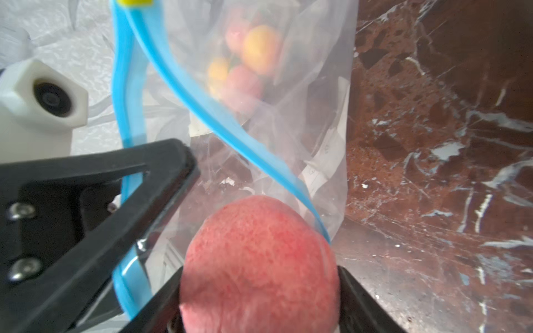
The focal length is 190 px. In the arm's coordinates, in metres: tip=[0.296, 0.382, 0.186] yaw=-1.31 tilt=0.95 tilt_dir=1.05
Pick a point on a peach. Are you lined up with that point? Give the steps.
Peach: at (259, 265)
Where the gripper would land if it went straight down: (261, 274)
Gap right in the image ≈ 0.016 m
Gap up in the image ≈ 0.011 m
Image right, in the arm's axes = (cos(yaw), sin(yaw)) = (cos(-1.31), sin(-1.31)) = (0.258, -0.966)
Image up, in the arm's axes = (-sin(yaw), cos(yaw)) = (0.966, 0.258)
Move = gap right × image right + gap up × image up = 0.016 × (0.258, -0.966) + 0.011 × (0.966, 0.258) = (0.015, -0.013) m
Goal = tip + move = (0.296, 0.382) + (0.015, -0.013) = (0.311, 0.369) m
Distance to move = √(0.015² + (-0.013)²) = 0.01985 m
Lined up (within 0.02 m)? 0.01985 < 0.02, so yes
